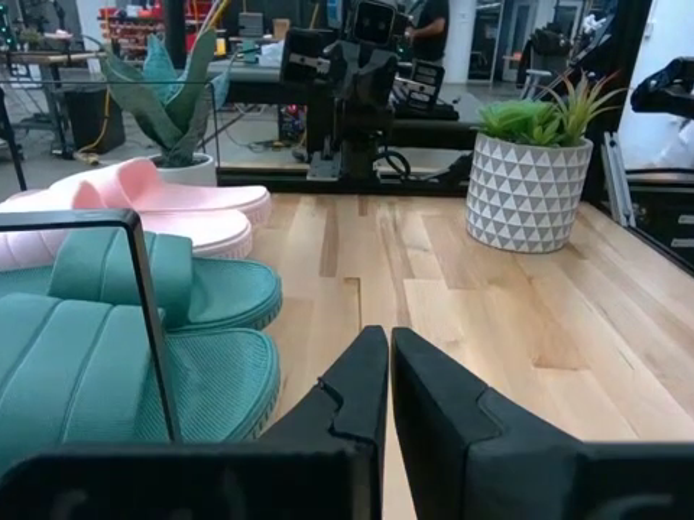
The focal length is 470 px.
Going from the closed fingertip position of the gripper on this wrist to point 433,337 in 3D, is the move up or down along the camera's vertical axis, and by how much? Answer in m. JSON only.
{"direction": "down", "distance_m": 0.058}

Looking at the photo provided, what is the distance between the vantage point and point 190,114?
2.099 feet

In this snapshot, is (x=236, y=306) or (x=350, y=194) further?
(x=350, y=194)

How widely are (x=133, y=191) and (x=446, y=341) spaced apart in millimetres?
405

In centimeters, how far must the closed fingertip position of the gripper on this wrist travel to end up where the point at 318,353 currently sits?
34.3

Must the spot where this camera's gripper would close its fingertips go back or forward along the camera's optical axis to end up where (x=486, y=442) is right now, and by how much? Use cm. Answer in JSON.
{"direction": "back", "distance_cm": 5.2}

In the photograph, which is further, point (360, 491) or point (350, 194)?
point (350, 194)

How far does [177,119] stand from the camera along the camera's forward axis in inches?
25.36

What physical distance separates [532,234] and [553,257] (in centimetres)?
4.4

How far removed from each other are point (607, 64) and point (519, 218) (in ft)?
0.972

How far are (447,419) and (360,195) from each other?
0.825 metres

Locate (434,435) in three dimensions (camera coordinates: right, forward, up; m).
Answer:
(0.013, 0.071, -0.027)

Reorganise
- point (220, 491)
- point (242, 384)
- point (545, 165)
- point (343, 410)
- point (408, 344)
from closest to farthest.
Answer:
point (220, 491) < point (343, 410) < point (408, 344) < point (242, 384) < point (545, 165)

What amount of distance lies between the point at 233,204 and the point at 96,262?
0.984 ft

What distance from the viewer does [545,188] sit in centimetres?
65.3

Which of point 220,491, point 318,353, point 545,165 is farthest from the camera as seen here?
point 545,165

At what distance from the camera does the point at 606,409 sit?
0.384 meters

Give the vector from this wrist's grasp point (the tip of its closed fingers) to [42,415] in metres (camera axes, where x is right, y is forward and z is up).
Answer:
(-0.127, 0.068, -0.040)

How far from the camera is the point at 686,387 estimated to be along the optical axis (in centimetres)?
41.3

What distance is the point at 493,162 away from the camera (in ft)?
2.251

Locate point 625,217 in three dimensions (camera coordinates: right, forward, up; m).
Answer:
(0.484, 0.811, 0.074)

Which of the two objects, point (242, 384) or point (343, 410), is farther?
point (242, 384)

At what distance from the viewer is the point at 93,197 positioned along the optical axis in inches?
17.84

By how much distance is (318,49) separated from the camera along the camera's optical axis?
1.943 feet

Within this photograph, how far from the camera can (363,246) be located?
677 mm

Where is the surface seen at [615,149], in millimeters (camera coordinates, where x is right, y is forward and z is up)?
(491, 854, 202)

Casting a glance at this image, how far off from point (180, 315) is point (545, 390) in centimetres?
30.9
